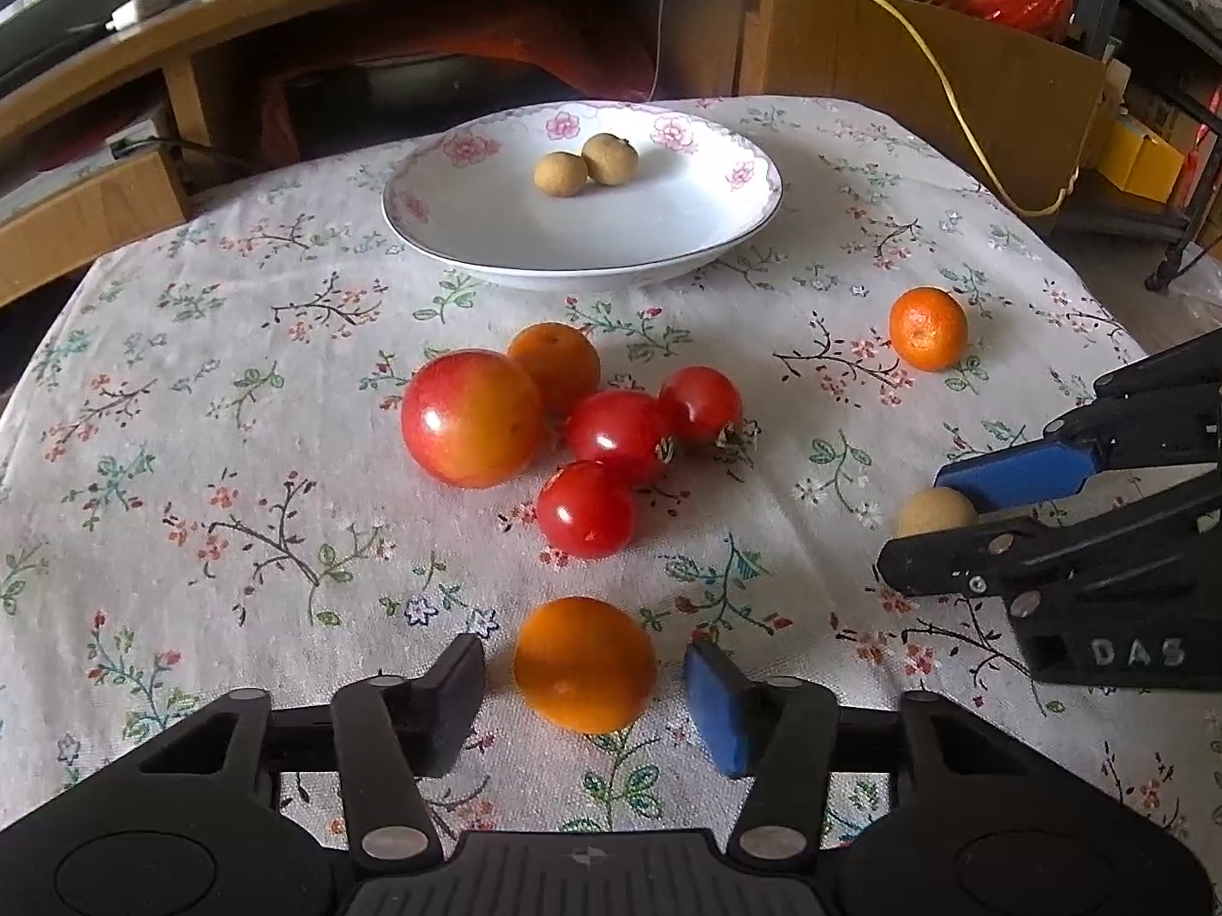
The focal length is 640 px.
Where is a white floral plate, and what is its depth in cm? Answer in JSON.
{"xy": [463, 200], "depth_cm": 29.5}
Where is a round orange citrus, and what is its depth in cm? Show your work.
Pixel: (582, 660)
Edges: (516, 648), (654, 682)
Size in pixels = √((654 - 516)² + (682 - 648)²) = 142 px
True size ≈ 3.2 cm
Distance = focal length · true size / size in pixels = 640 · 3.2 / 142 = 14.4 cm
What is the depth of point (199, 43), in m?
0.27
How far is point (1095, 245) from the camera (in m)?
0.79
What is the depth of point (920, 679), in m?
0.16
